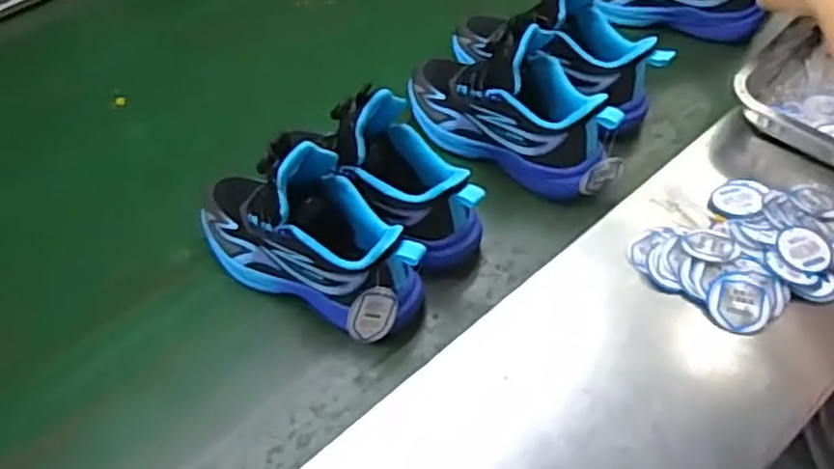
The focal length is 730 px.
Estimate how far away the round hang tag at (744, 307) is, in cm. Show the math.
Edge pixels: (706, 302), (774, 302)
Physical span across the line of sight ≈ 5.7 cm
Span in pixels = 774 − 706 = 68 px
Depth = focal length × physical span / span in pixels = 730 × 5.7 / 68 = 61.2 cm
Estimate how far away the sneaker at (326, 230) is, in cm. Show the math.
Edge pixels: (227, 177), (382, 339)
Physical span across the line of sight ≈ 19.7 cm
Span in pixels = √((382 − 227)² + (339 − 177)²) = 224 px
Depth = focal length × physical span / span in pixels = 730 × 19.7 / 224 = 64.2 cm
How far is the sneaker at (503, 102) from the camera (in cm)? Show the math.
Edge pixels: (437, 58), (575, 197)
Physical span across the line of sight ≈ 19.6 cm
Span in pixels = √((575 − 437)² + (197 − 58)²) = 196 px
Depth = focal length × physical span / span in pixels = 730 × 19.6 / 196 = 73.0 cm
